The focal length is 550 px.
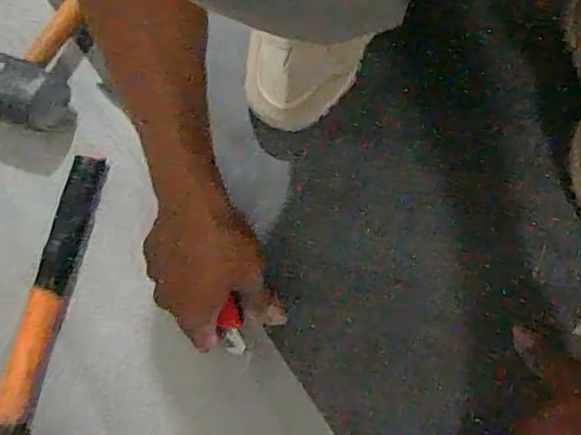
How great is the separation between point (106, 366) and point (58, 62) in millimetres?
289

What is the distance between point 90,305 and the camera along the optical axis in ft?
1.74

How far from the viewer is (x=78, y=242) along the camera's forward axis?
21.25 inches

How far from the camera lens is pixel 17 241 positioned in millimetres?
551

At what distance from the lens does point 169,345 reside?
529 mm

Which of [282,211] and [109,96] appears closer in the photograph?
[282,211]

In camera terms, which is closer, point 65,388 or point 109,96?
point 65,388

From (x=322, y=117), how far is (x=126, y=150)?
0.20 m

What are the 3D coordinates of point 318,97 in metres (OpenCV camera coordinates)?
(0.027, -0.116, 0.515)

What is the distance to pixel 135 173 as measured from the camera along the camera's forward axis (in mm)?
559

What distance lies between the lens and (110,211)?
55.1 cm

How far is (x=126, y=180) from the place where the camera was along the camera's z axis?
0.56m

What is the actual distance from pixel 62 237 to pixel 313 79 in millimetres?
269

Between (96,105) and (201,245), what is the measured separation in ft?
0.64

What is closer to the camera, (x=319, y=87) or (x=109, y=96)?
(x=319, y=87)

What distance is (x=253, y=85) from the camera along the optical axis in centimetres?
52.3

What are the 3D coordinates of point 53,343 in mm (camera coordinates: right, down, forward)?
(-198, 103, 516)

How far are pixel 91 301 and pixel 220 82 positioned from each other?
0.23m

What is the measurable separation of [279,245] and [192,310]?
0.09 metres

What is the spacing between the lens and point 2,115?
1.772 feet

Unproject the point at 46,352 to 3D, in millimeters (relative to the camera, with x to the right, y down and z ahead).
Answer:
(-202, 109, 513)
